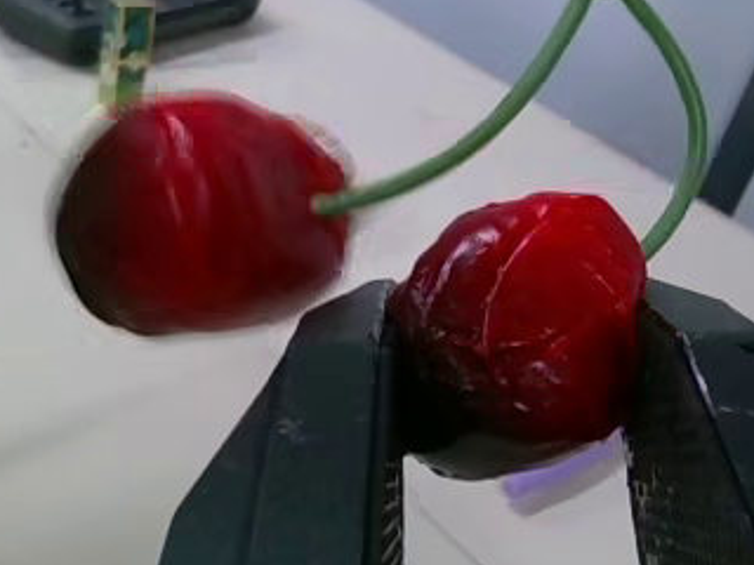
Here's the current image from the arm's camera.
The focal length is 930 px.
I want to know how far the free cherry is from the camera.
3.5 inches
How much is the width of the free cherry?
1.1 inches
